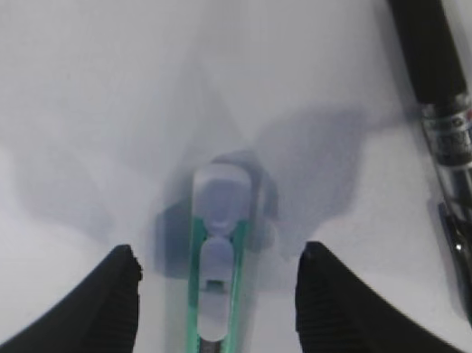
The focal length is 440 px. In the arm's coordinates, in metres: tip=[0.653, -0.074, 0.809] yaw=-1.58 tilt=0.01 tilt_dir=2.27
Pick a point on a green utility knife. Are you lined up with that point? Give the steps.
Green utility knife: at (215, 324)
Spot straight below the gripper: (214, 257)
Offset right in the picture ≈ 0.001 m
Offset up in the picture ≈ -0.021 m
Picture right, in the arm's axes = (cos(yaw), sin(yaw)) = (cos(-1.58), sin(-1.58)) = (-0.009, -1.000)
Picture up, in the arm's axes = (-sin(yaw), cos(yaw)) = (1.000, -0.009)
Move = offset right × picture right + offset up × picture up = 0.001 × (-0.009, -1.000) + (-0.021) × (1.000, -0.009) = (-0.021, -0.001) m
New position = tip + move = (0.653, -0.074) + (-0.021, -0.001) = (0.632, -0.075) m
Distance to move = √((-0.021)² + (-0.001)²) = 0.021 m
Lined up (within 0.02 m)? 0.021 ≥ 0.02, so no
